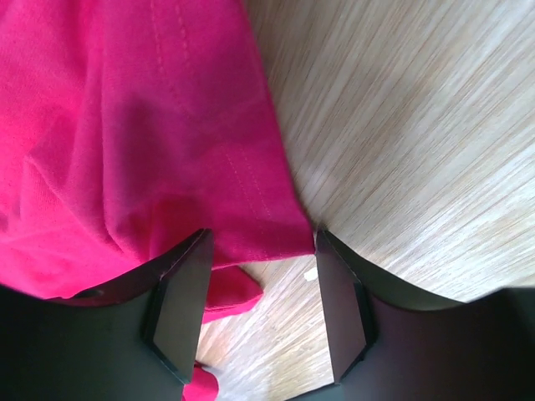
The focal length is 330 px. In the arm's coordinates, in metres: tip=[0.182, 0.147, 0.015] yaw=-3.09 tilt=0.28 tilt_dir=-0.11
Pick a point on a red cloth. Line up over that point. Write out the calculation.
Red cloth: at (140, 141)
Going straight down, the gripper lands at: (262, 239)
Offset right in the picture ≈ -0.039 m
Offset up in the picture ≈ 0.055 m
Picture right, in the arm's axes = (cos(yaw), sin(yaw)) = (cos(-3.09), sin(-3.09)) = (-0.999, -0.052)
Picture up, in the arm's axes = (-sin(yaw), cos(yaw)) = (0.052, -0.999)
Move = offset right × picture right + offset up × picture up = -0.039 × (-0.999, -0.052) + 0.055 × (0.052, -0.999) = (0.042, -0.053) m
Target = tip + move = (0.182, 0.147) + (0.042, -0.053) = (0.224, 0.094) m
Length of the move = √(0.042² + (-0.053)²) = 0.068 m
Lined up to begin with (within 0.02 m)? 0.068 ≥ 0.02, so no
